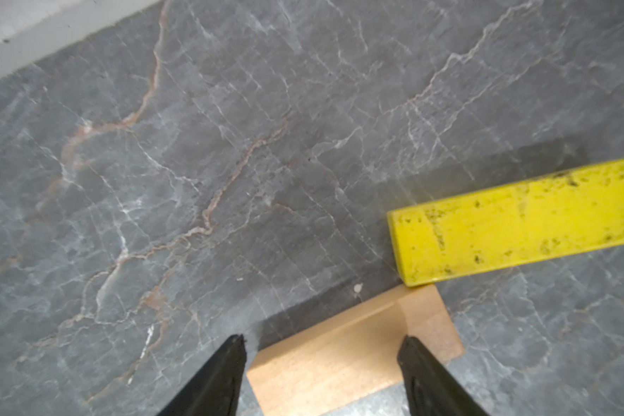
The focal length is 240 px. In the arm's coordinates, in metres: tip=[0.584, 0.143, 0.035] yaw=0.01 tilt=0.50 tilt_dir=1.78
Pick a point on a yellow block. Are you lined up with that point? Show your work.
Yellow block: at (570, 212)
Spot straight below the gripper: (329, 338)
Offset right in the picture ≈ 0.095 m
Offset up in the picture ≈ 0.051 m
Picture right, in the arm's axes = (cos(yaw), sin(yaw)) = (cos(0.01), sin(0.01)) = (1.000, 0.010)
Picture up, in the arm's axes = (-sin(yaw), cos(yaw)) = (-0.010, 1.000)
Move = offset right × picture right + offset up × picture up = 0.095 × (1.000, 0.010) + 0.051 × (-0.010, 1.000) = (0.094, 0.052) m
New position = tip + move = (0.584, 0.143) + (0.094, 0.052) = (0.678, 0.195) m
Distance to move = √(0.094² + 0.052²) = 0.107 m
Lined up (within 0.02 m)? 0.107 ≥ 0.02, so no
